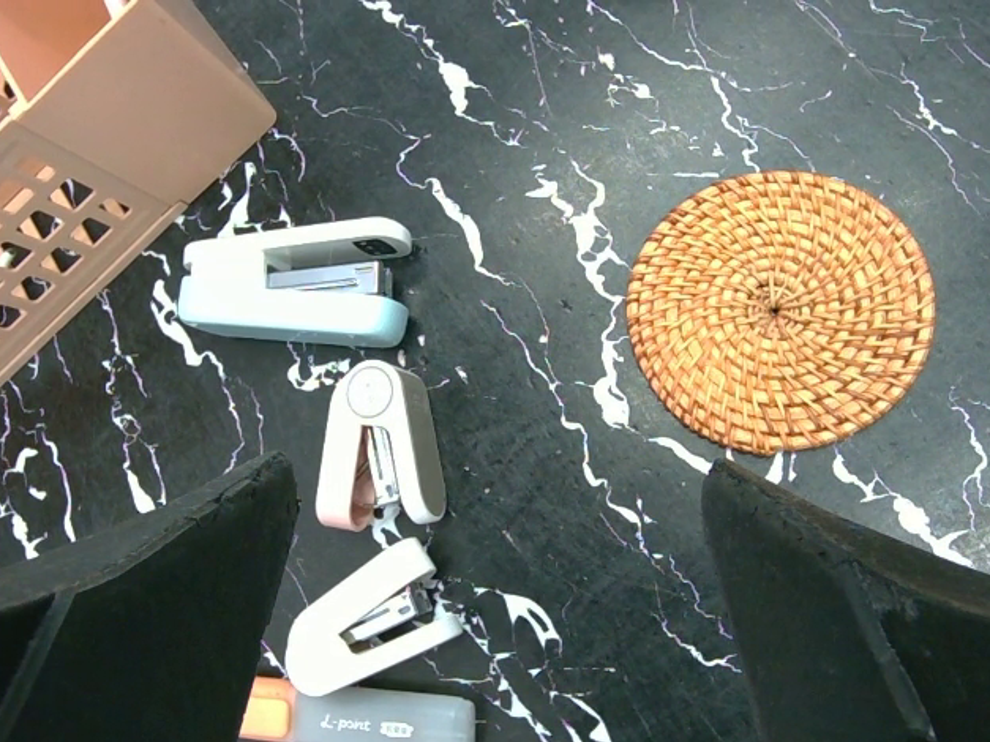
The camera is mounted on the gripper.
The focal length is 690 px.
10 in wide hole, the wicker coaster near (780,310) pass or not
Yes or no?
Yes
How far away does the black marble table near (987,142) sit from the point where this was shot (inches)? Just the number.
9.6
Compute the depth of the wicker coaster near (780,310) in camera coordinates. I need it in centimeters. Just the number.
24.9
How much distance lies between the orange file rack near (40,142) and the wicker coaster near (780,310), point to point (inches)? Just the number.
11.6
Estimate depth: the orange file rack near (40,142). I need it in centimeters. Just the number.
26.9
